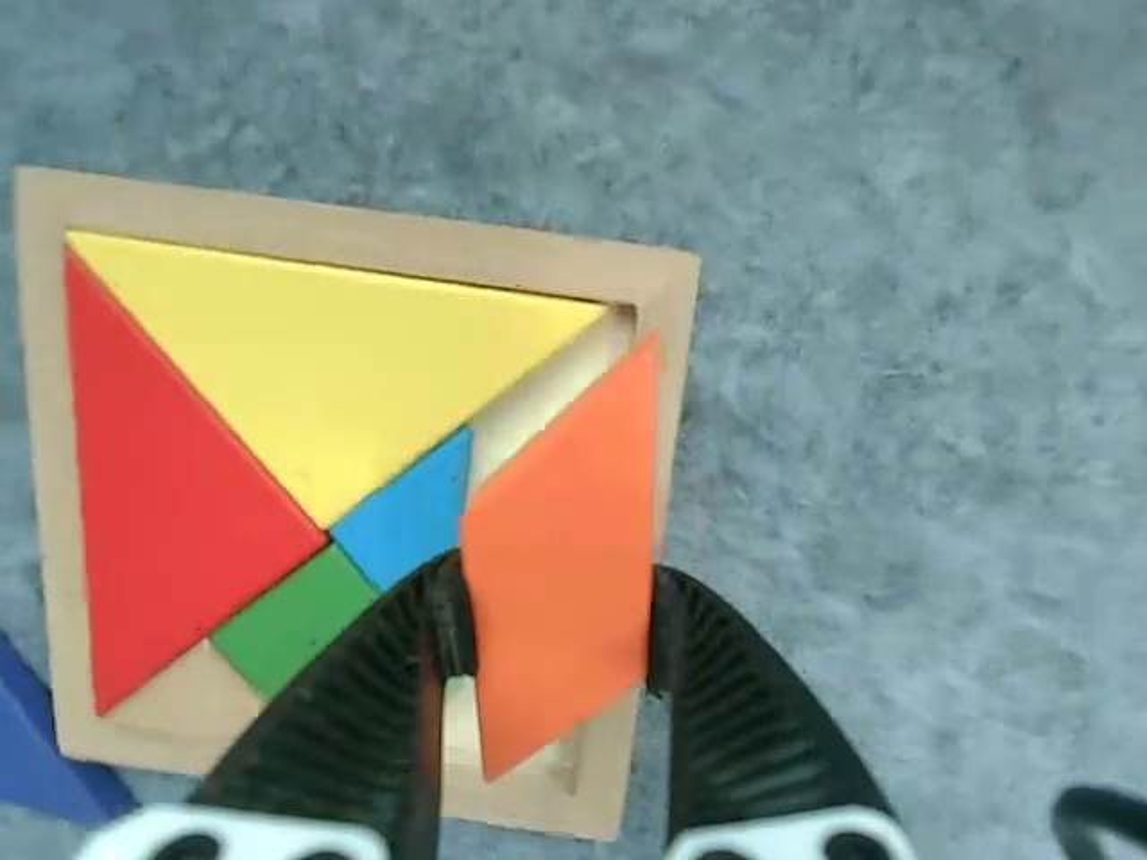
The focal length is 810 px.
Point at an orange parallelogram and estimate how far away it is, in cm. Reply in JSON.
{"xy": [560, 547], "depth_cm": 12.0}
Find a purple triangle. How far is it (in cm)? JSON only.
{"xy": [36, 742], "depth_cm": 17.3}
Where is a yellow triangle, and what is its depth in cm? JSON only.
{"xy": [343, 359], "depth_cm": 14.6}
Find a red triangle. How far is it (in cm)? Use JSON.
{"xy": [153, 486], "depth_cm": 15.5}
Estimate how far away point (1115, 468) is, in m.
0.150
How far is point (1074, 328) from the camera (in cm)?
14.4
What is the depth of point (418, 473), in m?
0.150
